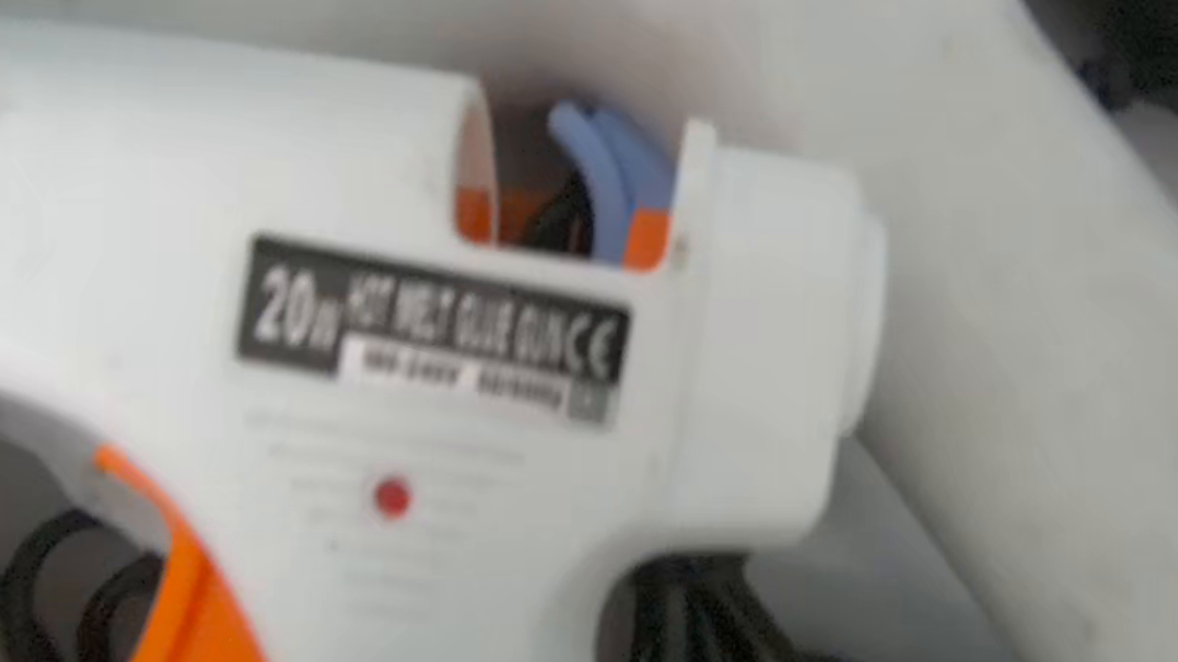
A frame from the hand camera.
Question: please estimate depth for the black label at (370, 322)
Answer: about 7.0 cm

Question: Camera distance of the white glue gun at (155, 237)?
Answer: about 7.2 cm

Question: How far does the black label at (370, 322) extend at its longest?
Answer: about 2.8 cm

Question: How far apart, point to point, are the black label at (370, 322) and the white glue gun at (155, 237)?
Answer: about 1.7 cm

